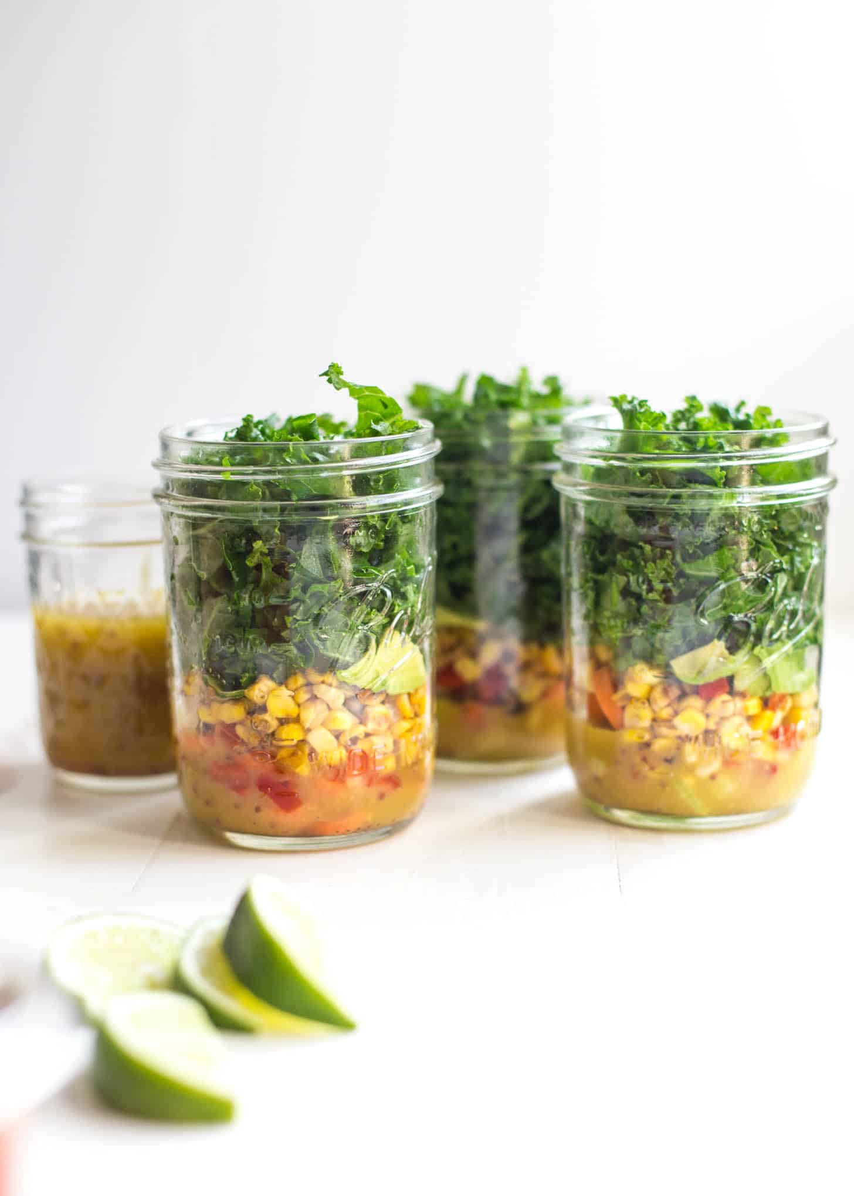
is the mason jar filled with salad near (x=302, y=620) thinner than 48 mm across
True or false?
false
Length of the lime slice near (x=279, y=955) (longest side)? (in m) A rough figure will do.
about 0.05 m
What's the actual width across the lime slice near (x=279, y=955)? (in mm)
about 23 mm
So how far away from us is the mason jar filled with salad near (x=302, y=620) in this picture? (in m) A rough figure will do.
about 0.62 m
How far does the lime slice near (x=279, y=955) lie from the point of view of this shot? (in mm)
about 542 mm
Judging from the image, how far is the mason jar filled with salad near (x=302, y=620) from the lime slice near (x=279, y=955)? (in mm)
about 121 mm
